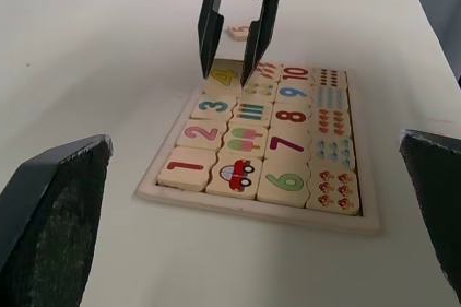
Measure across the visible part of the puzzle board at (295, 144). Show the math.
Real size ~ 12.9 cm
Opposite edges: (172, 127), (367, 154)
Size in the image = sqrt((367 - 172)**2 + (154 - 127)**2) = 197 px
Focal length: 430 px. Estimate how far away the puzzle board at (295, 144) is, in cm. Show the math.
Distance = focal length * real size / size in the image = 430 * 12.9 / 197 = 28.2 cm
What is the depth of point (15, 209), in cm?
6.4
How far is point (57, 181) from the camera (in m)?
0.071
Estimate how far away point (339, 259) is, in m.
0.204
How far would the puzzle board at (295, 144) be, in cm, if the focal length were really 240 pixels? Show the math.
Distance = focal length * real size / size in the image = 240 * 12.9 / 197 = 15.7 cm
